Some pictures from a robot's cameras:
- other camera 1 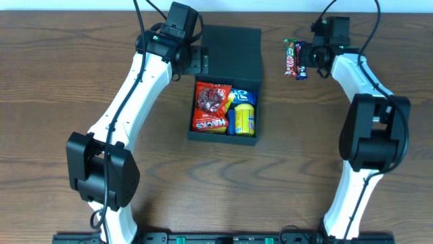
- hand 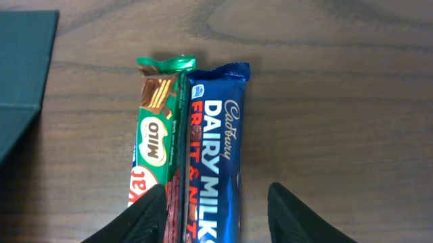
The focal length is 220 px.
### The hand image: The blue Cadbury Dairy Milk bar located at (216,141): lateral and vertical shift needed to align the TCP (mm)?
right by 1 mm, then up by 12 mm

